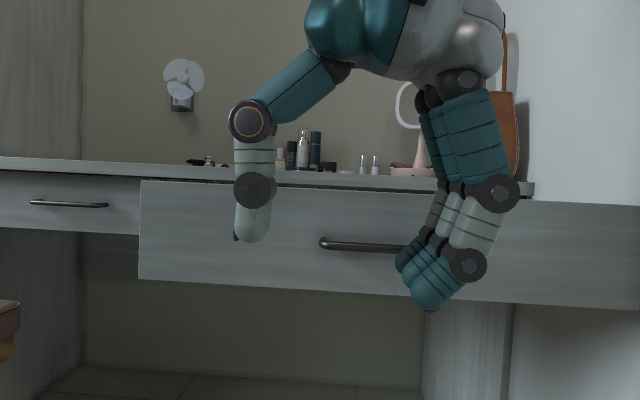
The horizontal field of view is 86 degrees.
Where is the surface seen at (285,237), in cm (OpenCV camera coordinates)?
(-4.0, 4.4, 40.5)

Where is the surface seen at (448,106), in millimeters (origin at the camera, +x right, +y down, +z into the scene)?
(89, -65, 239)

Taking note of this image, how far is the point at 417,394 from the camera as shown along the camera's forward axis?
1.25 metres

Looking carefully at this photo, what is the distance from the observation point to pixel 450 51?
0.742 feet

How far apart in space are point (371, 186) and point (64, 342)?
1281 millimetres

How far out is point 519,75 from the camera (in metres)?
0.72

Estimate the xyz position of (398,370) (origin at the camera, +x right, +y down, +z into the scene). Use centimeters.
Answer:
(28.9, 62.7, 127.3)

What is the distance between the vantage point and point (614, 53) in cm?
47.3

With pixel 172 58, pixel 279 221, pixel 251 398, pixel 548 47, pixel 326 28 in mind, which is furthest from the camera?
pixel 172 58

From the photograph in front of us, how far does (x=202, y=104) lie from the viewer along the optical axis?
1263mm

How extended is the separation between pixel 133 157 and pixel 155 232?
40.22 inches

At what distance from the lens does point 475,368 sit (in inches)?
32.20

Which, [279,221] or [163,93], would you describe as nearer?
[279,221]

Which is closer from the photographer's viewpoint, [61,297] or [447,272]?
[447,272]

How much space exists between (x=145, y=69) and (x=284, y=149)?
596 mm

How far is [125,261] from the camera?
128.1 centimetres

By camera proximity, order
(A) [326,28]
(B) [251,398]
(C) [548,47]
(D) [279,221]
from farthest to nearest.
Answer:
(B) [251,398], (C) [548,47], (D) [279,221], (A) [326,28]

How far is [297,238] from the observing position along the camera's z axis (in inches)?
15.91

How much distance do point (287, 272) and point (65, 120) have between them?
1.23m

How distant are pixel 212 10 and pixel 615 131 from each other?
4.116 ft

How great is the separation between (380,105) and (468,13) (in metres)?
1.02

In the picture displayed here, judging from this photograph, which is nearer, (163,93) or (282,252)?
(282,252)

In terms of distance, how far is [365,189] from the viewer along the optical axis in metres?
1.25
